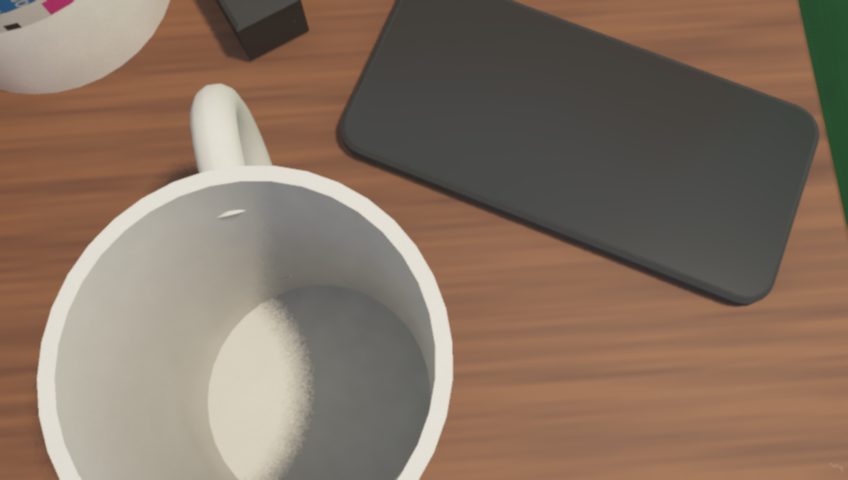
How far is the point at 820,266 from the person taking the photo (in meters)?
0.254

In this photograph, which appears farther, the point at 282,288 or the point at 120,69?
the point at 120,69

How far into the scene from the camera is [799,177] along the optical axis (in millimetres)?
253

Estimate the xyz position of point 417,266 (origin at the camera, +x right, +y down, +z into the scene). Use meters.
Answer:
(-0.001, 0.005, 0.145)

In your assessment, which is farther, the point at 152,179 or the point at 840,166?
the point at 840,166

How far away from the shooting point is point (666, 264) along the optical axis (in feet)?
0.807

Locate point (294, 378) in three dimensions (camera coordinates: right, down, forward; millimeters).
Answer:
(-39, 42, 241)

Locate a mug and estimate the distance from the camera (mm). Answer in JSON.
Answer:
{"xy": [246, 330], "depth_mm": 245}

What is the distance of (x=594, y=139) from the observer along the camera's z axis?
0.840 ft

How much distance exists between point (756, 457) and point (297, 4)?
0.656 ft

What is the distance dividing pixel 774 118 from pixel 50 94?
0.240m

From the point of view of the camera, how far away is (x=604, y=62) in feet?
0.862

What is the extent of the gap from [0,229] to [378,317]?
0.414 feet

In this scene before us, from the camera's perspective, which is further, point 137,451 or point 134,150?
point 134,150

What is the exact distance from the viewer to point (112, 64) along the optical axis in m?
0.267

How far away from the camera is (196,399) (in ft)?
0.746

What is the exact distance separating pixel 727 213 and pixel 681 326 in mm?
38

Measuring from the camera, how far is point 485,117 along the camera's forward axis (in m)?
0.258
